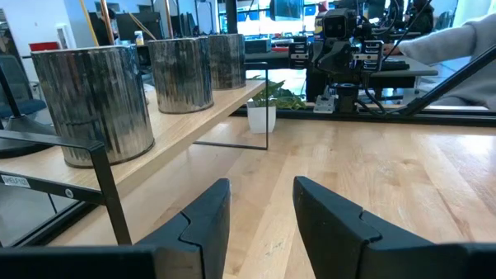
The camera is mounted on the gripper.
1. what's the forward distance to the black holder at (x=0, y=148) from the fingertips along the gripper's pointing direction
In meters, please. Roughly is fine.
Something like 0.12 m.
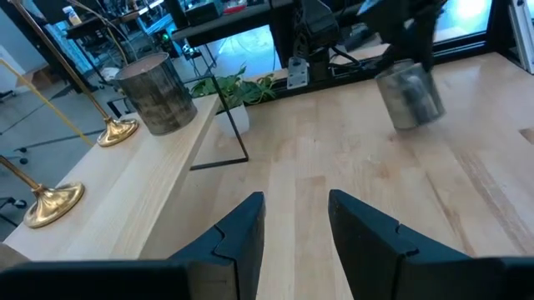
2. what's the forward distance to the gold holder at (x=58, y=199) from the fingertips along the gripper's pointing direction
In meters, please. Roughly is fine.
Something like 0.17 m.
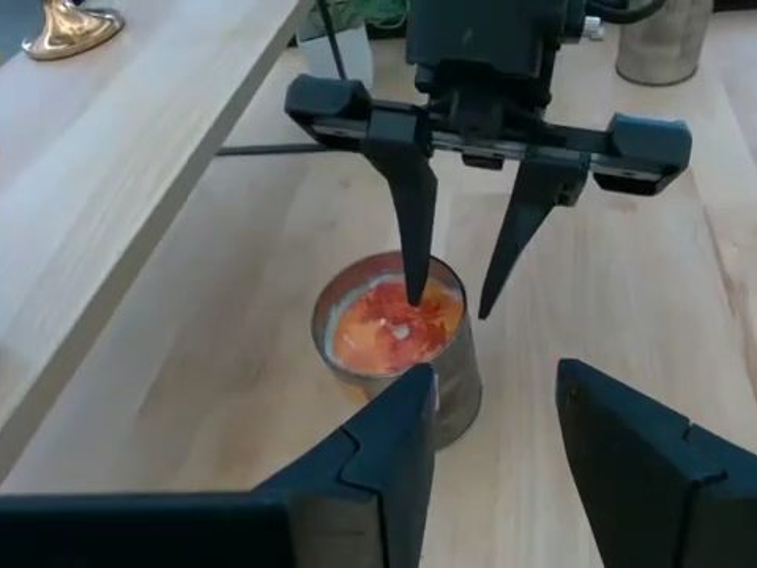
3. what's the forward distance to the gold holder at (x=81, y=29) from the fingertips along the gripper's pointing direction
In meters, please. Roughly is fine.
Something like 0.28 m.
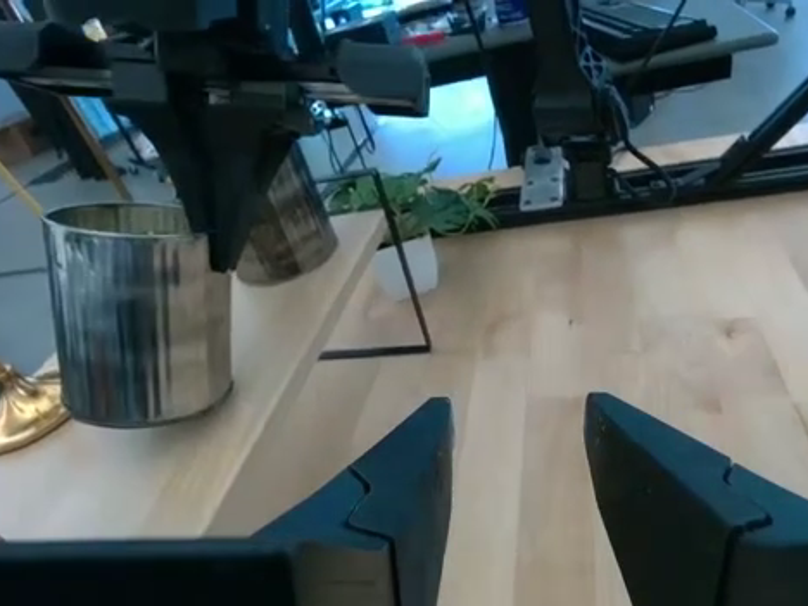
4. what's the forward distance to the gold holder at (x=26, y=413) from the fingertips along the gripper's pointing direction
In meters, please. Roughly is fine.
Something like 0.17 m.
